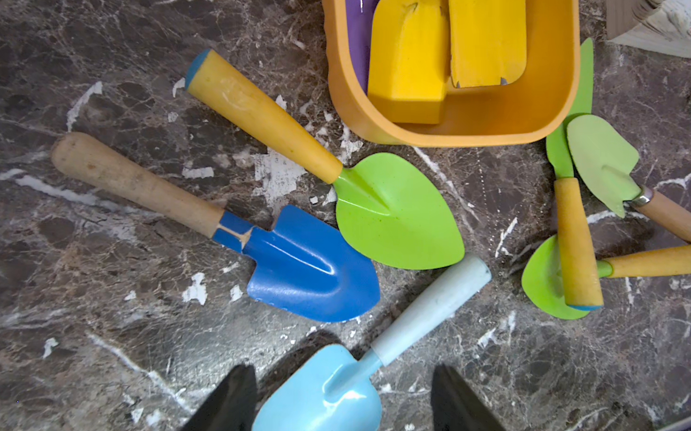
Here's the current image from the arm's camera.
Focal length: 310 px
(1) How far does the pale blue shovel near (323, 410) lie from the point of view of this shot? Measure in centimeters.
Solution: Estimated at 22.4 cm.
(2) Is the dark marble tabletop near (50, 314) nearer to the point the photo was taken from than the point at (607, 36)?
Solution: Yes
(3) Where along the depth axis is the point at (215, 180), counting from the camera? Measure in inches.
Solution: It's roughly 7.9 in from the lens.
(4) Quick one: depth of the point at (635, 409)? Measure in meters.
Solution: About 0.330 m.
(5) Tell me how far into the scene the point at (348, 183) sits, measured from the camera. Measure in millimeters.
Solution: Close to 218 mm.
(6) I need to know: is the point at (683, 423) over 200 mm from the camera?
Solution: Yes
